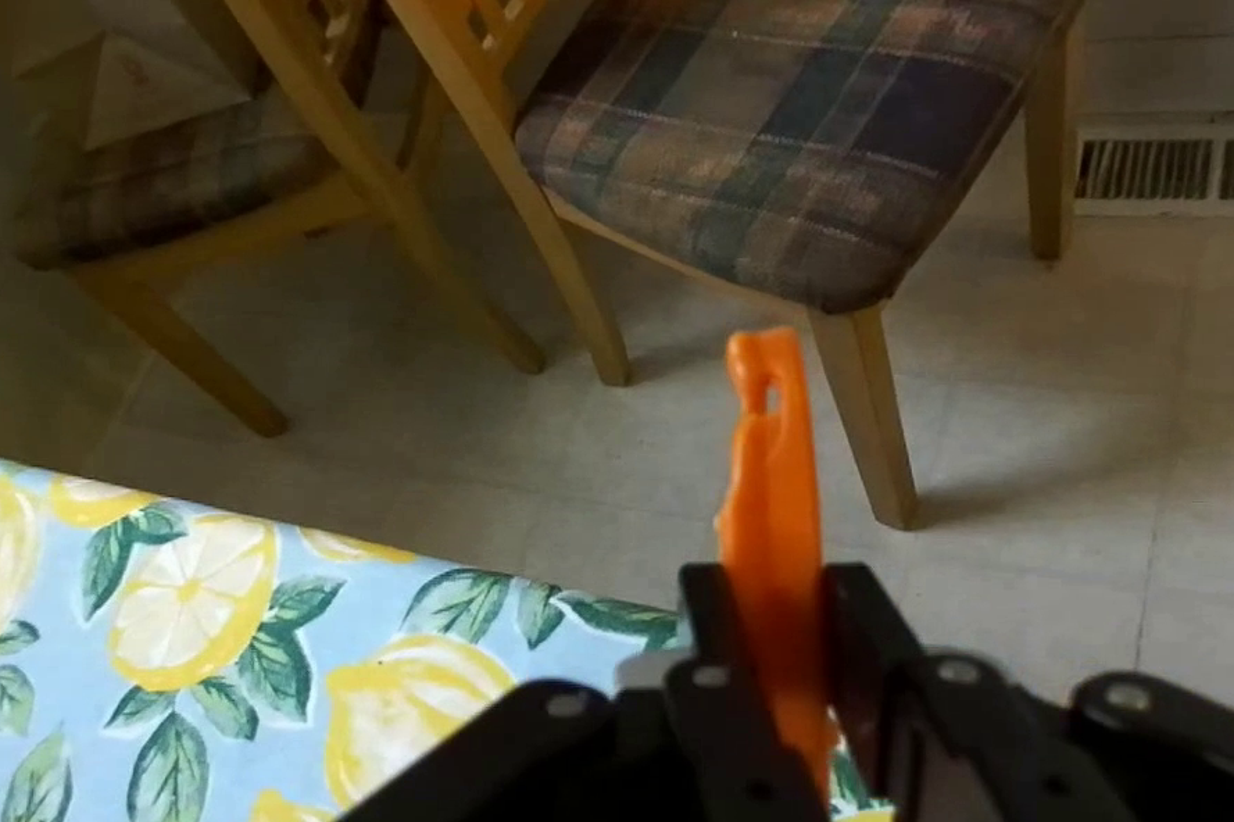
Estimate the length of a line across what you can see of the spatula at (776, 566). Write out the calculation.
Physical span ≈ 1.6 cm
Endpoints: (725, 571), (822, 563)
Apparent span = sqrt((822 - 725)^2 + (571 - 563)^2) = 97 px
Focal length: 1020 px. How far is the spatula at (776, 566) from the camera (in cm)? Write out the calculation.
Distance = focal length * physical span / apparent span = 1020 * 1.6 / 97 = 16.8 cm
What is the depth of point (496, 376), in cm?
141.2
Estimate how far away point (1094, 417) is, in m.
1.11
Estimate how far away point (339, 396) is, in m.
1.50
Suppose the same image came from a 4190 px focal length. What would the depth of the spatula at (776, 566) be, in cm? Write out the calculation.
Distance = focal length * physical span / apparent span = 4190 * 1.6 / 97 = 69.1 cm
